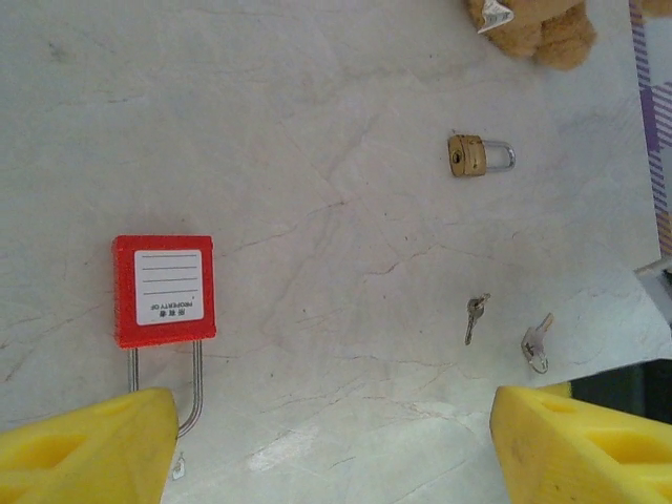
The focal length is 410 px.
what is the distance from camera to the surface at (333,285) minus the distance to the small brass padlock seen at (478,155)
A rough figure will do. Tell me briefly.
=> Just about -0.06m.
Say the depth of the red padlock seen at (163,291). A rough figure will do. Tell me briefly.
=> 0.17m.
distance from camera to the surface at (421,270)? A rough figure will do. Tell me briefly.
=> It's 0.28m away.
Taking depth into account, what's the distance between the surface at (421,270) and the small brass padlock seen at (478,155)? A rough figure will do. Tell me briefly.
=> It comes to 0.10m.
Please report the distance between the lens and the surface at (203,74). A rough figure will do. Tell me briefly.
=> Depth: 0.21m.
